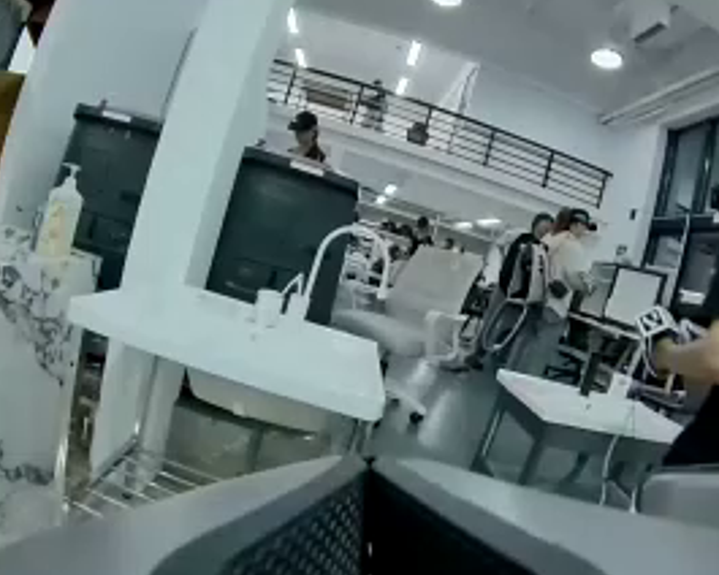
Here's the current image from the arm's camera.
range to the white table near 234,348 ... 0.88 m
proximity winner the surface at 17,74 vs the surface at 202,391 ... The surface at 202,391
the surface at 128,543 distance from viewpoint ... 0.06 m
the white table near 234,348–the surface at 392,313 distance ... 1.40 m
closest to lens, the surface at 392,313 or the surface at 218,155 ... The surface at 218,155
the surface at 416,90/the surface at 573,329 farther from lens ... The surface at 416,90
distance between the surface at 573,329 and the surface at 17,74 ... 4.25 m
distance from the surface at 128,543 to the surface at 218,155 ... 1.30 m
